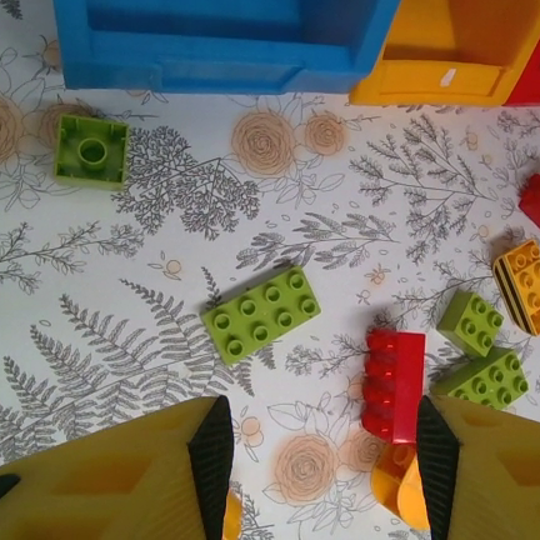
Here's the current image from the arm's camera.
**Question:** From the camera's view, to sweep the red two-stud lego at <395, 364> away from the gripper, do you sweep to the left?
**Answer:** no

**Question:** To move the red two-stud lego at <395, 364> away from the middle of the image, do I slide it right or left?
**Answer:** right

